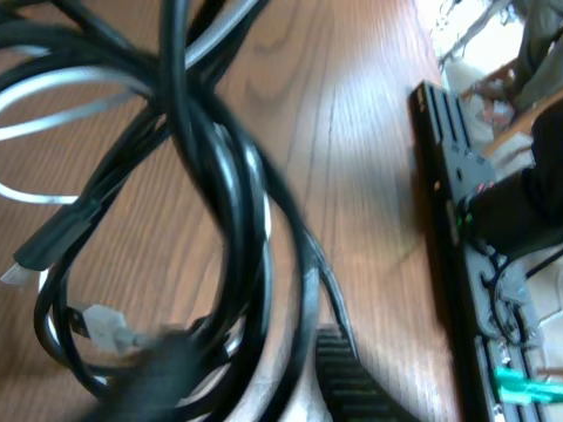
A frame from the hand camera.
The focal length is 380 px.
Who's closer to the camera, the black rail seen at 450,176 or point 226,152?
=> Point 226,152
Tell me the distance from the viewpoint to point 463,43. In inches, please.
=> Approximately 100.0 inches
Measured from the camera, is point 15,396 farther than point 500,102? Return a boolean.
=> False
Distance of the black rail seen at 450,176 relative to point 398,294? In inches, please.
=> Approximately 5.4 inches
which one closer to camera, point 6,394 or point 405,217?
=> Point 6,394
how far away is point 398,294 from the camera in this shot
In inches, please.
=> Approximately 12.4 inches
